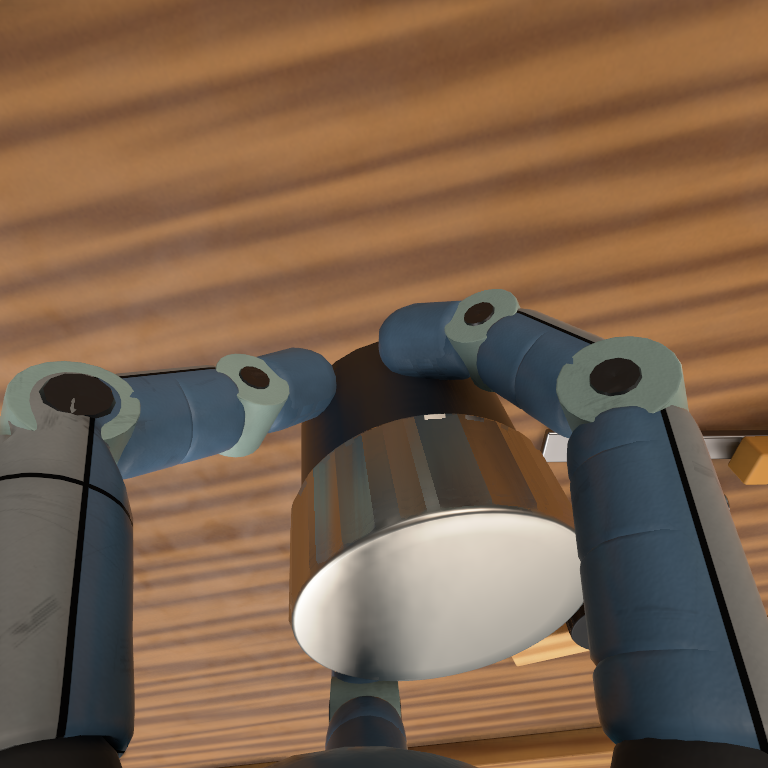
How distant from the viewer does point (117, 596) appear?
56 mm

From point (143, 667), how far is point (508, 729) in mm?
446

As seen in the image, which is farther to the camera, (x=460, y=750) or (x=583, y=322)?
(x=460, y=750)

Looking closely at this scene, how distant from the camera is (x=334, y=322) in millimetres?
278

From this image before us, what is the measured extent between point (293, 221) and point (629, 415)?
0.215m

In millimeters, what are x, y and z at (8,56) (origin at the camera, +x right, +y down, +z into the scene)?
(-160, -140, 204)

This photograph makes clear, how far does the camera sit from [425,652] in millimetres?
108

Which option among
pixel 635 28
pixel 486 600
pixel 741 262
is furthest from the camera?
pixel 741 262

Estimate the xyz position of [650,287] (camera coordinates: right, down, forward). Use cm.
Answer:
(15.2, -5.5, 27.1)

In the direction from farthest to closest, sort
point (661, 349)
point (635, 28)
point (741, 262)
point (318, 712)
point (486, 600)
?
point (318, 712) > point (741, 262) > point (635, 28) > point (486, 600) > point (661, 349)

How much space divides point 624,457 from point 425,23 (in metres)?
0.214

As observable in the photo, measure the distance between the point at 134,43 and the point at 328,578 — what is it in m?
0.235

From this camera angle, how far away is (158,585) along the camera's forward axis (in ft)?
1.363

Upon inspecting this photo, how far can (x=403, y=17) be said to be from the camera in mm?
200

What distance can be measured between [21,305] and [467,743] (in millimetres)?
692

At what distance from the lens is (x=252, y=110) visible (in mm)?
217

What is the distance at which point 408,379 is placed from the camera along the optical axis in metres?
0.115

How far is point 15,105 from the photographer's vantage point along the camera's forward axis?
21.4 centimetres

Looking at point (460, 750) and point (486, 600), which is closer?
point (486, 600)

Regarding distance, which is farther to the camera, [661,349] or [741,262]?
[741,262]

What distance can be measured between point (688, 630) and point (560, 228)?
23.8 centimetres

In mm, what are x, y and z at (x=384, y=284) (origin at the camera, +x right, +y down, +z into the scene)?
(0, -56, 266)

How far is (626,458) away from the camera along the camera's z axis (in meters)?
0.062
